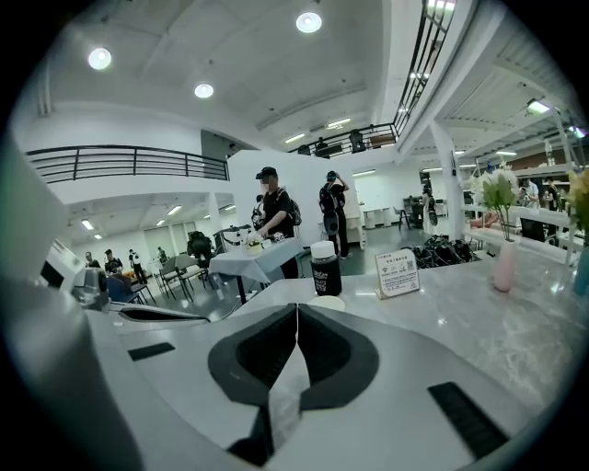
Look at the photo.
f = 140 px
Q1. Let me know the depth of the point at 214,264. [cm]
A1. 127.3 cm

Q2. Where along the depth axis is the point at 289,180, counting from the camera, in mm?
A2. 3491 mm

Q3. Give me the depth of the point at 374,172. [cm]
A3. 436.3 cm

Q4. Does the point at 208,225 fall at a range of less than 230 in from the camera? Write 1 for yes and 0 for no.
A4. 1

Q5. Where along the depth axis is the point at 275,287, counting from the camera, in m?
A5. 0.519 m

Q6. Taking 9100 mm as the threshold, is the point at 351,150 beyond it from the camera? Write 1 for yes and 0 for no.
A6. 0

